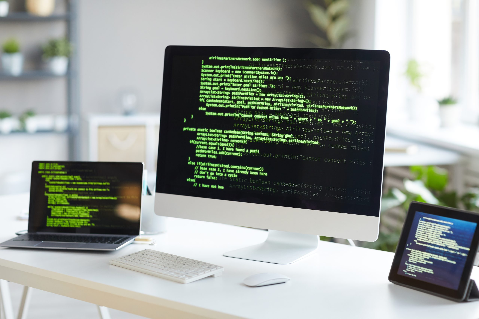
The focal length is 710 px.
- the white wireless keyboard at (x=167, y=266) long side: 0.27 meters.
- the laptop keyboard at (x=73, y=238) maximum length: 0.30 meters.
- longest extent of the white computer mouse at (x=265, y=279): 0.11 meters.
